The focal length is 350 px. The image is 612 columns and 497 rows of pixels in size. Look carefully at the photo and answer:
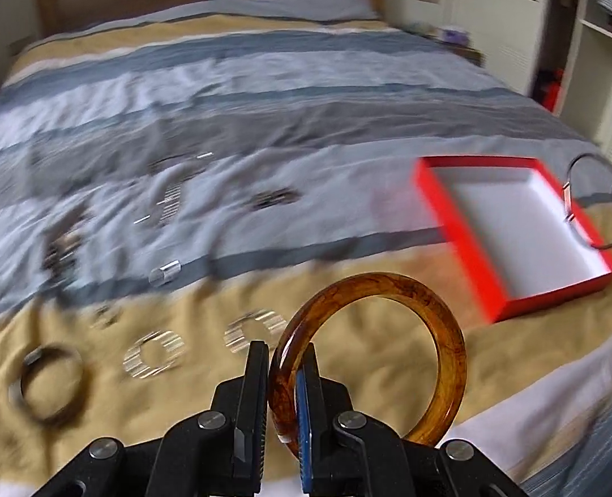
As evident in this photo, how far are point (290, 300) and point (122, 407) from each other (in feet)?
0.517

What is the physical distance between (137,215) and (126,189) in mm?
68

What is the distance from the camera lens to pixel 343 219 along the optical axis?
1.189ft

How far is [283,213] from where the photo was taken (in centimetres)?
36.5

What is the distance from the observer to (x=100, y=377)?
0.720 ft

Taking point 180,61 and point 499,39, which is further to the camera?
point 499,39

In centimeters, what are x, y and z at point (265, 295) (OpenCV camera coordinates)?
(-3.4, 3.9, 28.7)

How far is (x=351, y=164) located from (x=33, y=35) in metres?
2.012

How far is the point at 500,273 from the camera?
318mm

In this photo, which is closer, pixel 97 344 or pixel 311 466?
pixel 311 466

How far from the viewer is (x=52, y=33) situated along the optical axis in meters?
1.202

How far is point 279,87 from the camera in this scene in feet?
2.138

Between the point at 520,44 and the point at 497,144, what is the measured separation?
4.515 ft

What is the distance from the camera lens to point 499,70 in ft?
4.905

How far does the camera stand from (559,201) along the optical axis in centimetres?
37.6

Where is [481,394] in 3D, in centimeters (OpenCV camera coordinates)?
(13.9, 11.1, 23.1)

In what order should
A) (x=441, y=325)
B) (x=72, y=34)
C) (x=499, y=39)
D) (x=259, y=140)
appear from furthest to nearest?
1. (x=499, y=39)
2. (x=72, y=34)
3. (x=259, y=140)
4. (x=441, y=325)

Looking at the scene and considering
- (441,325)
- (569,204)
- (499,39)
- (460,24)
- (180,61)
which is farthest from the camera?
(460,24)

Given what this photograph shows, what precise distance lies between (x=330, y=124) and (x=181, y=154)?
0.232 metres

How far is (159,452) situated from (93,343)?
0.781 feet

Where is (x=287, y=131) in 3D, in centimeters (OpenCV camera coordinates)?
(-2.5, -17.5, 50.0)

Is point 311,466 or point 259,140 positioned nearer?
point 311,466

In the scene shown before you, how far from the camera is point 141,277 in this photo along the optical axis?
0.965 ft
